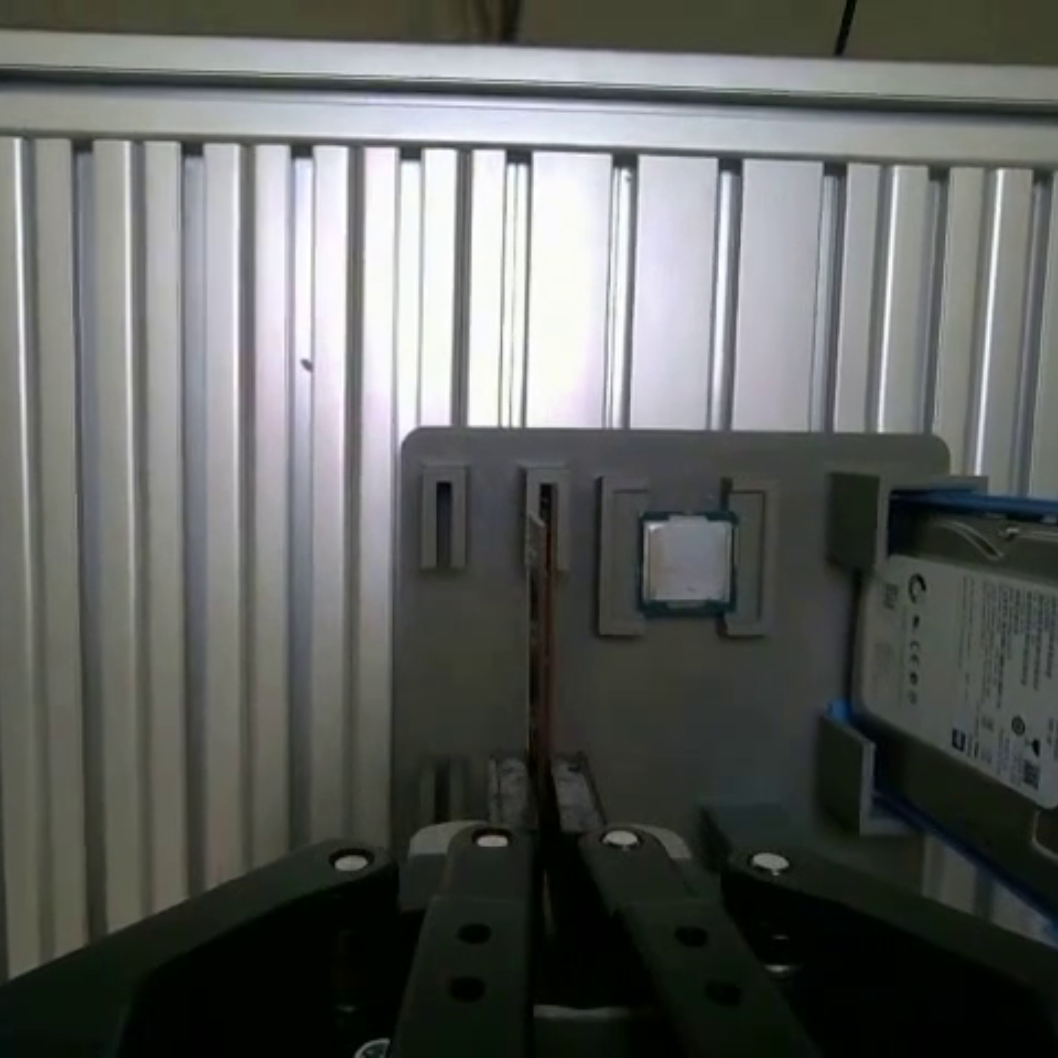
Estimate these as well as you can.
1. Which way, rightward or leftward in the camera's view, must the hard drive be slid to knock into the square silver processor?
Options: leftward | rightward
leftward
2. The arm nudges the square silver processor directly toward the hard drive. In which image direction does the square silver processor move, left or right?
Options: left | right
right
